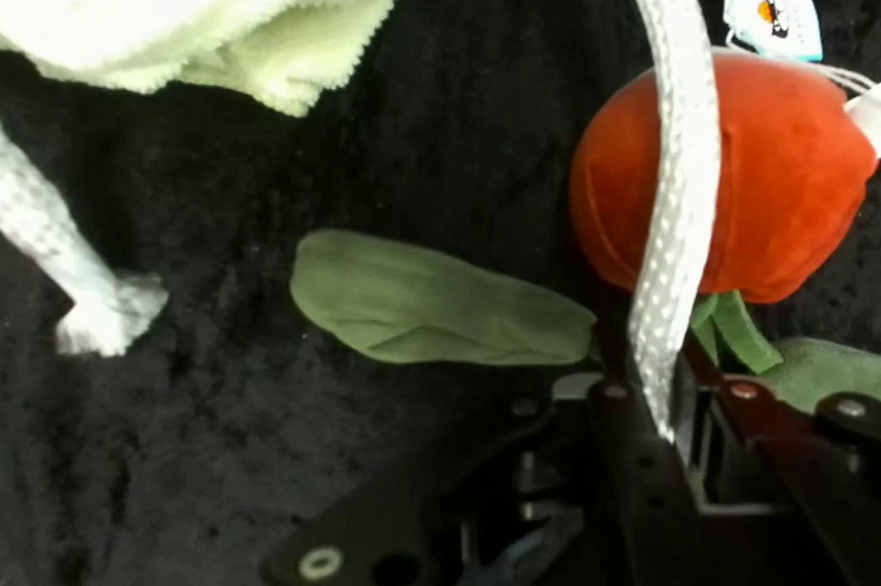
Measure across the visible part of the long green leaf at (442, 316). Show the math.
Physical size ≈ 3.2 cm
Endpoints: (433, 362), (455, 257)
Size in pixels = √((455 − 433)² + (362 − 257)²) = 107 px
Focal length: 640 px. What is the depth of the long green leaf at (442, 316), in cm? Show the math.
Depth = focal length × physical size / size in pixels = 640 × 3.2 / 107 = 19.1 cm
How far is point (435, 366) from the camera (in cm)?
20.8
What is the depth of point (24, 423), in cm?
18.0
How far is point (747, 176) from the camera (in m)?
0.17
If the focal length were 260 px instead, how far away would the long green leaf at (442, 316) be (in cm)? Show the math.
Depth = focal length × physical size / size in pixels = 260 × 3.2 / 107 = 7.8 cm
